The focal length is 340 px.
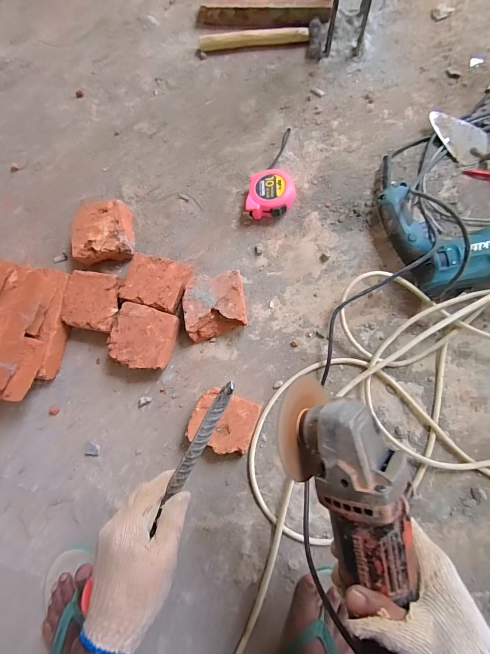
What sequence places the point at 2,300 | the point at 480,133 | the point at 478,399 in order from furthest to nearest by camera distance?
the point at 480,133, the point at 478,399, the point at 2,300

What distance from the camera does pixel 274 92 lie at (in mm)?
678

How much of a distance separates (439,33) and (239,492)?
3.094 ft

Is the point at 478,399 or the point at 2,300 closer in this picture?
the point at 2,300

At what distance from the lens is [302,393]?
11.87 inches

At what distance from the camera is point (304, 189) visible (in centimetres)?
64.3

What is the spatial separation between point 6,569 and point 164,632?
10.78 inches

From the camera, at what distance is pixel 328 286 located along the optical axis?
0.610m

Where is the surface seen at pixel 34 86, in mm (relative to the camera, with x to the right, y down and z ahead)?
(-453, -519, 722)

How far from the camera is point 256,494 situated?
53.7 cm

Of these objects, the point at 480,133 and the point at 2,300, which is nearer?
the point at 2,300

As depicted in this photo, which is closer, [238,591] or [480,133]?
[238,591]

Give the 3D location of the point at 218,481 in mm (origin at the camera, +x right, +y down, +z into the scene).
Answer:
(-43, 254, 552)

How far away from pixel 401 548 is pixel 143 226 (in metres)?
0.626

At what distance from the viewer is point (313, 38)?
0.668 m

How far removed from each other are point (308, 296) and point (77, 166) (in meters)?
0.540

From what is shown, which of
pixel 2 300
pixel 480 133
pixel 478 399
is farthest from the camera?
pixel 480 133

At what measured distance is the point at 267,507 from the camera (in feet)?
1.751

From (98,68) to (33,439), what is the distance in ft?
2.505

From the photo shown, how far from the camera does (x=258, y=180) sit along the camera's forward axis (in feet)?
2.015

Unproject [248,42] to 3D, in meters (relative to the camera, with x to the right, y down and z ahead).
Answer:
(0.007, -0.583, 0.687)

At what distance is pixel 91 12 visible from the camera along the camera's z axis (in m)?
0.740

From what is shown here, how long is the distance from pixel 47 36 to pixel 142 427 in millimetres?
868
